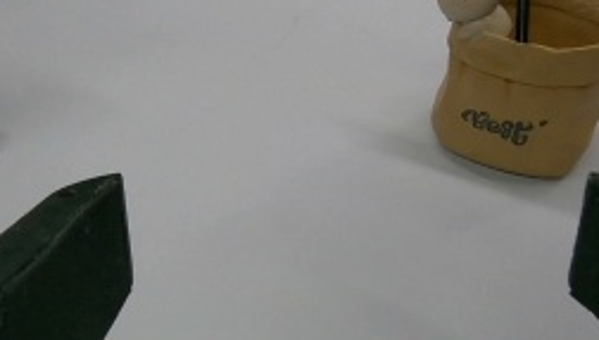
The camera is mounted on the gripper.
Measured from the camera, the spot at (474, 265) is 22.9 centimetres away.
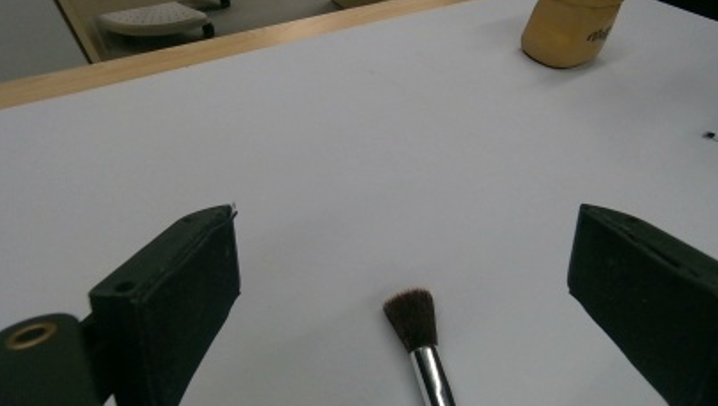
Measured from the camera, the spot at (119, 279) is 6.5 centimetres away.
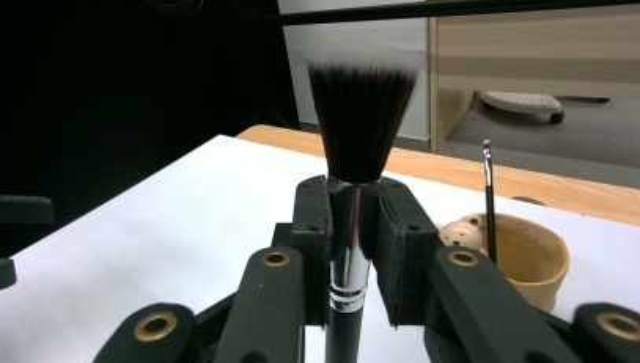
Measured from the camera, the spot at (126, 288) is 38.1 centimetres away.
